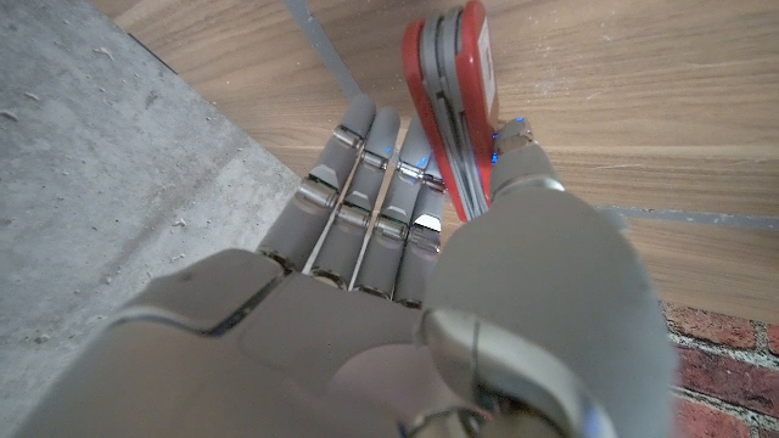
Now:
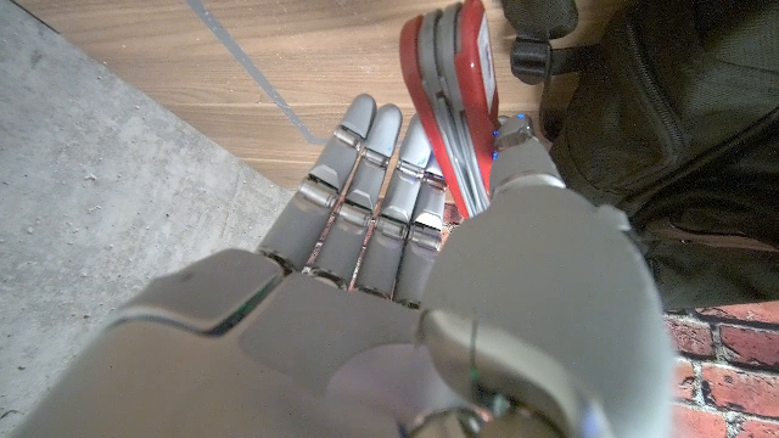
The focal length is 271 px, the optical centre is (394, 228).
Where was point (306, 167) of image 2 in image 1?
hidden
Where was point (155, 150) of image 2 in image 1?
[249, 194]
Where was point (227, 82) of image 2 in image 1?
[328, 119]
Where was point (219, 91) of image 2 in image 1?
[319, 132]
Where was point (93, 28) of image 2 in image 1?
[202, 63]
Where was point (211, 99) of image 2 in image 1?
[309, 141]
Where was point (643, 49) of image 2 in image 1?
out of view
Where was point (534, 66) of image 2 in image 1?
out of view
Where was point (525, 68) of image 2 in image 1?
out of view
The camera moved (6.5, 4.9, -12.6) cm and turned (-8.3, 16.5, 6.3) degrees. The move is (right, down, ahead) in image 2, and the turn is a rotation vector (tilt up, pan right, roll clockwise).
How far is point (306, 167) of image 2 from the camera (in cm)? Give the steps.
In image 1: hidden, so can't triangulate
Estimated depth ≈ 57.2 cm
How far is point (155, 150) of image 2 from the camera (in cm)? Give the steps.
In image 1: (249, 194)
Lens distortion: small
Without the rotation = (249, 194) rotated by (8.3, -16.5, -6.3) degrees = (113, 165)
Parallax in x = 113 - 155 = -42 px
Pixels from centre = 113 - 394 = -281 px
Depth = (focal length * move right - pixels from centre * move ahead) / parallax = (271 * 6.5 - (-281) * (-12.6)) / (-42) = (1761.5 - 3540.6) / (-42) = -1779.1 / (-42) = 42.4 cm
